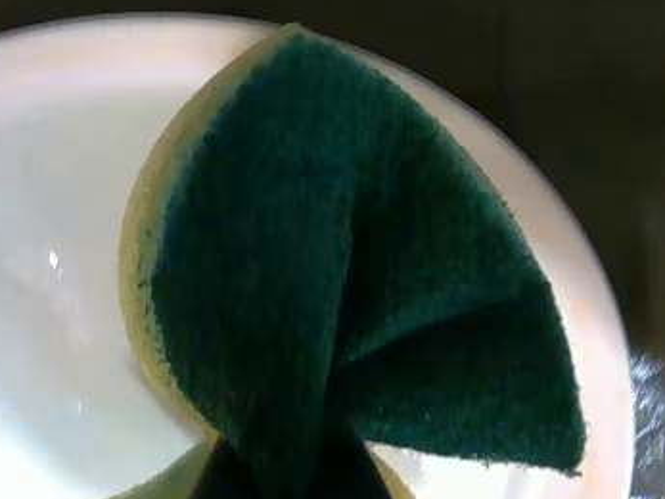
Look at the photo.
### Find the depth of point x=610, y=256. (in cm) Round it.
15 centimetres, roughly.

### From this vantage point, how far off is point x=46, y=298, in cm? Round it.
Its depth is about 12 centimetres.

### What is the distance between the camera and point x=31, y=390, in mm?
Looks like 125 millimetres.

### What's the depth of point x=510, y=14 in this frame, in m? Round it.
Roughly 0.13 metres.

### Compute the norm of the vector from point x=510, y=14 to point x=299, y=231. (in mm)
Around 73 millimetres, point to point.

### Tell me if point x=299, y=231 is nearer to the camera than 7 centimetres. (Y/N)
N.

